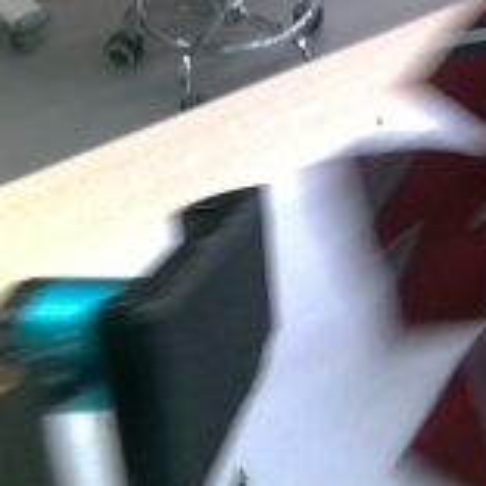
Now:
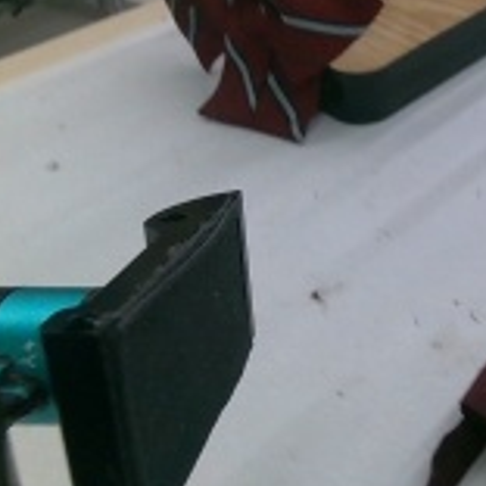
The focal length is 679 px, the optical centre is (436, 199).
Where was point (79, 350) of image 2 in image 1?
on the gripper
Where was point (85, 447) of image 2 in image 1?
on the gripper
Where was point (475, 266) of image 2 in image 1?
out of view
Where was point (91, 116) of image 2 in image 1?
[288, 346]
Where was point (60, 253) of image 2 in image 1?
out of view
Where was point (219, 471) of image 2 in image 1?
out of view
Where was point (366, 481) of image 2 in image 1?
out of view
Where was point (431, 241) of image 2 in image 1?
out of view
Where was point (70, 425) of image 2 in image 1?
on the gripper
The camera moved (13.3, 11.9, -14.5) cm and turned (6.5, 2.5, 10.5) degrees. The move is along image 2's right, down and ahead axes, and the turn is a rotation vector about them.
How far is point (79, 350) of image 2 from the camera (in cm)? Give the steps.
Same point in image 1: it moves with the camera, so can't triangulate
Depth ≈ 6.4 cm
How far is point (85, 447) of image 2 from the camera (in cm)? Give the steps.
Same point in image 1: it moves with the camera, so can't triangulate
Depth ≈ 6.7 cm
